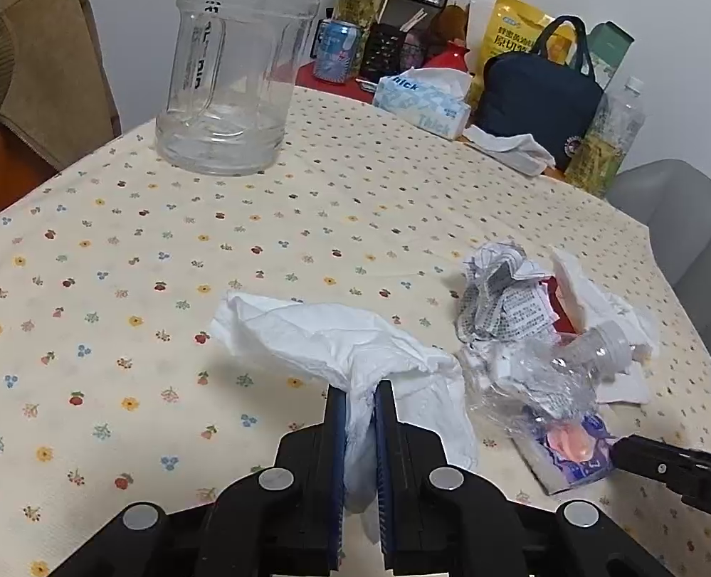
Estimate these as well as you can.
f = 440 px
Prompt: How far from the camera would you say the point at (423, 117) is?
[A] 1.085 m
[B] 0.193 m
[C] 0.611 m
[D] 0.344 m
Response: C

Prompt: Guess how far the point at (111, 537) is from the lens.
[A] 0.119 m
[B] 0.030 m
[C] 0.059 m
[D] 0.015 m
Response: C

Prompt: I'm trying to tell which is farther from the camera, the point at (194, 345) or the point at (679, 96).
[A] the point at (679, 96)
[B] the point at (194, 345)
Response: A

